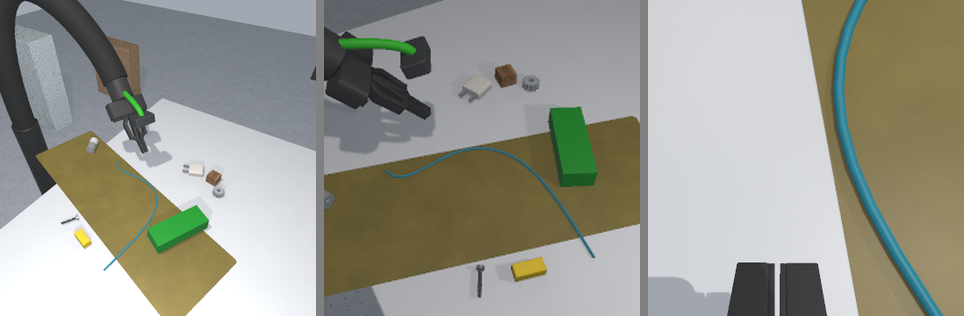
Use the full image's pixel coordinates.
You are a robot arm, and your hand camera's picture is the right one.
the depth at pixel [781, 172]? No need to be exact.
0.17 metres
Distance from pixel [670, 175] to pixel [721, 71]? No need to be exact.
0.04 metres
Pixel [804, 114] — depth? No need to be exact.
0.18 metres
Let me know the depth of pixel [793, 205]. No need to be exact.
0.17 metres
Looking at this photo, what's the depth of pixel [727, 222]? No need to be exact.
0.17 metres
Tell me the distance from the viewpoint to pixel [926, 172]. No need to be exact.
0.18 metres
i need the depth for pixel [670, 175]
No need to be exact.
0.17 metres
